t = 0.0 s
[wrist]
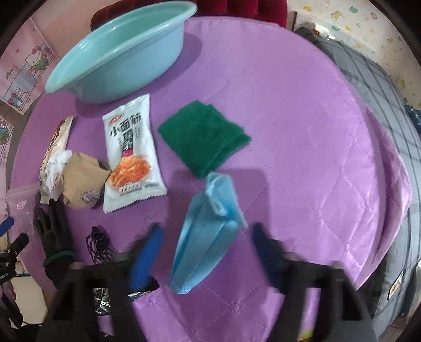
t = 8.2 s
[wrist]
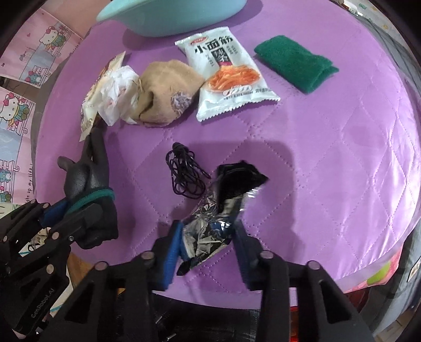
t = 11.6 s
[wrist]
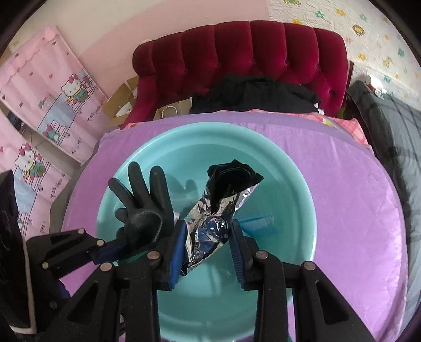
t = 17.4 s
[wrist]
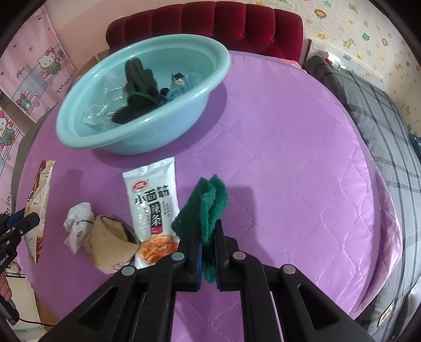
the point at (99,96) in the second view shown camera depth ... 154 millimetres
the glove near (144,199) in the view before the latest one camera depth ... 143 millimetres
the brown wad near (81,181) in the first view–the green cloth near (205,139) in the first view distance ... 126 millimetres
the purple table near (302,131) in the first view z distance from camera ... 151 millimetres
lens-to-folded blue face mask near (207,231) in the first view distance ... 111 millimetres
